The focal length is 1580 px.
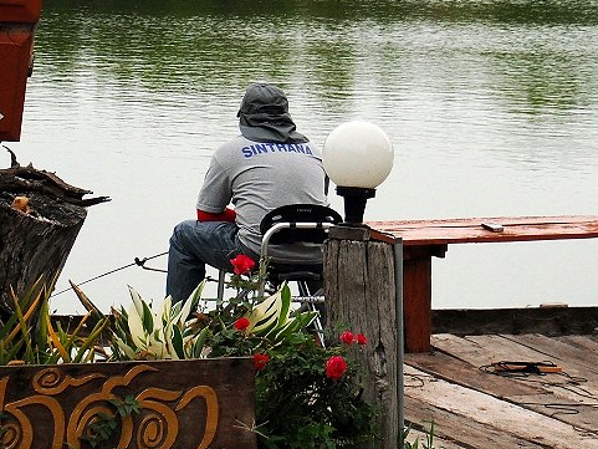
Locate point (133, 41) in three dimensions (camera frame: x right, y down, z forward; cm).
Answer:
(-238, -264, 2263)

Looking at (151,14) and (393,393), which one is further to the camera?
(151,14)

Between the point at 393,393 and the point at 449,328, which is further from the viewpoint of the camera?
the point at 449,328

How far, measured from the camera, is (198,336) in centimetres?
478

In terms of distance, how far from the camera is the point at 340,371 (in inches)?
181

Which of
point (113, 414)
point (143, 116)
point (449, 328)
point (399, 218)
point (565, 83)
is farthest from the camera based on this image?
point (565, 83)

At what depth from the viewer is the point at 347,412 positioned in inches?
185

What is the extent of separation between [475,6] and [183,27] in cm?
984

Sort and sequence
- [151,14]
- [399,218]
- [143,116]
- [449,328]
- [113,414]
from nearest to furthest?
[113,414], [449,328], [399,218], [143,116], [151,14]

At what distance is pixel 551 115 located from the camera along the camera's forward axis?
1761 centimetres

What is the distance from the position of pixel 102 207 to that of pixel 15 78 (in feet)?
22.9

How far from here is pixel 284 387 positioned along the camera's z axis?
15.5 ft

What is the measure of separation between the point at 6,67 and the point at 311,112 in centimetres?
1193

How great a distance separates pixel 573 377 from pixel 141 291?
312 cm

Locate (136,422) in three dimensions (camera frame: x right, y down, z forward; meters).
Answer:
(-0.46, 0.56, 4.51)

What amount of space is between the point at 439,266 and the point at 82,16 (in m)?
16.4

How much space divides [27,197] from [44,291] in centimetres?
48

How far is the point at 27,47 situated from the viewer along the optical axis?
4.74m

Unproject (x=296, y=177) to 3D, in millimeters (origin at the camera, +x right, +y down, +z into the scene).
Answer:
(-11, -207, 6924)

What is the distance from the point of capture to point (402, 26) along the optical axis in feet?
90.5

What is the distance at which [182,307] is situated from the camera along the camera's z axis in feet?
17.1

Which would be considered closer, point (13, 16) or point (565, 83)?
point (13, 16)

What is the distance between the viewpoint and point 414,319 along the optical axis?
717cm
